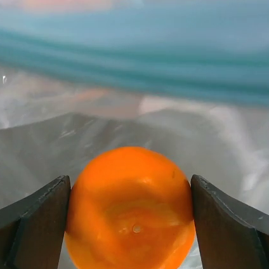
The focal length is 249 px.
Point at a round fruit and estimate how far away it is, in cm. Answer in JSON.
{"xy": [130, 219], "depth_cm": 12.7}
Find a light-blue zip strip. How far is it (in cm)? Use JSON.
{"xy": [125, 61], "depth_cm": 24.9}
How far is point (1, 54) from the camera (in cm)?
20.5
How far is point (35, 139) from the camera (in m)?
0.24
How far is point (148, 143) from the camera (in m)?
0.26
